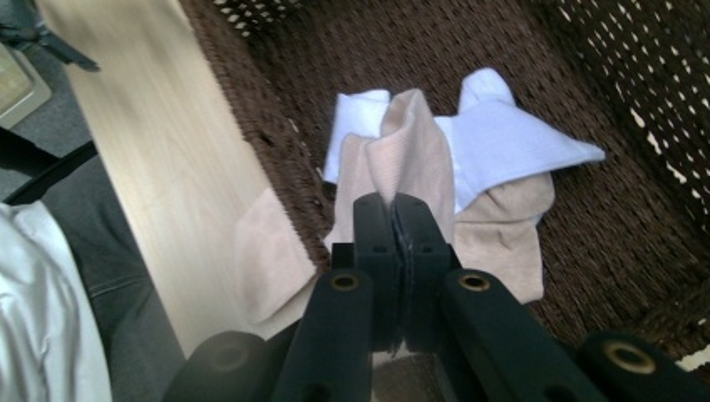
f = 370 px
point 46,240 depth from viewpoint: 41.4 cm
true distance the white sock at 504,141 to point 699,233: 16.0 cm
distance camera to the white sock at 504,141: 27.0 cm
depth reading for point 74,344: 37.9 cm
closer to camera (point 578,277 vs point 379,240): Point 379,240
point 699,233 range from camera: 26.9 cm
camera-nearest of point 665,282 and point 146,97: Point 665,282
